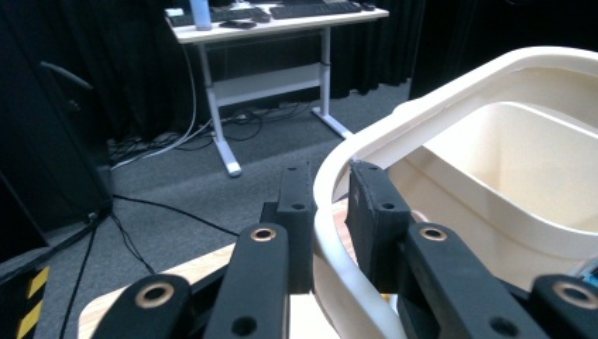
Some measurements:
* **farther object (pixel [384, 278] | pixel [19, 284]):** pixel [19, 284]
* **distance from camera to pixel [518, 184] (millimetres):** 325
* **camera depth of pixel [169, 115] (millimetres):** 1939
* **pixel [78, 235] observed depth (millimetres):** 1317
* **pixel [298, 33] farther than pixel [354, 295] by (millimetres):** 1817
* **pixel [169, 115]–pixel [518, 184] distance (millimetres):** 1965
